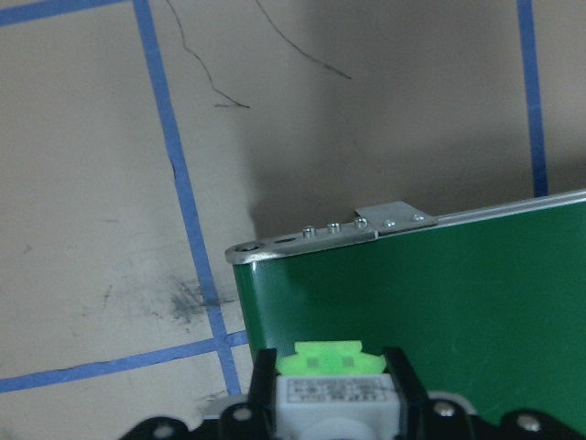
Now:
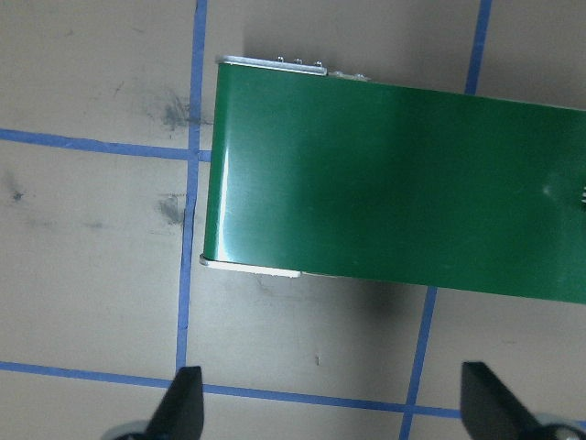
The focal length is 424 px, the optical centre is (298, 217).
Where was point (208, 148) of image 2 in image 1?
[238, 329]
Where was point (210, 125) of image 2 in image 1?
[232, 302]
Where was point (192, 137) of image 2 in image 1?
[215, 322]
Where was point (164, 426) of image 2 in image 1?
on the gripper
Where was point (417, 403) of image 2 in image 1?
out of view
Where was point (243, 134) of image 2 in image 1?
[291, 339]
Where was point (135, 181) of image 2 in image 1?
[161, 394]
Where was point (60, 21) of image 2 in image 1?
[12, 238]
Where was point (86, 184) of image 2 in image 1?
[102, 415]
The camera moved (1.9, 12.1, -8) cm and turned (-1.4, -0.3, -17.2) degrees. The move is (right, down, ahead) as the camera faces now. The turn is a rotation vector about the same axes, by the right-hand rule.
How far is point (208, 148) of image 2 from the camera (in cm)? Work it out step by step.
Same point in image 1: (238, 329)
Lens distortion: small
With the camera's turn undone = (238, 329) rotated by (1.4, 0.3, 17.2) degrees = (212, 296)
Shift in y = 296 - 148 = 148 px
Pixels from centre = 296 - 217 = 79 px
Depth = (focal length * move down - pixels from centre * move ahead) / shift = (424 * 12.1 - 79 * (-8)) / 148 = (5130.4 - (-632)) / 148 = 5762.4 / 148 = 38.9 cm
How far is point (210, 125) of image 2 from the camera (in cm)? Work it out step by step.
Same point in image 1: (232, 302)
Lens distortion: small
With the camera's turn undone = (232, 302) rotated by (1.4, 0.3, 17.2) degrees = (214, 269)
Shift in y = 269 - 125 = 144 px
Pixels from centre = 269 - 217 = 52 px
Depth = (focal length * move down - pixels from centre * move ahead) / shift = (424 * 12.1 - 52 * (-8)) / 144 = (5130.4 - (-416)) / 144 = 5546.4 / 144 = 38.5 cm
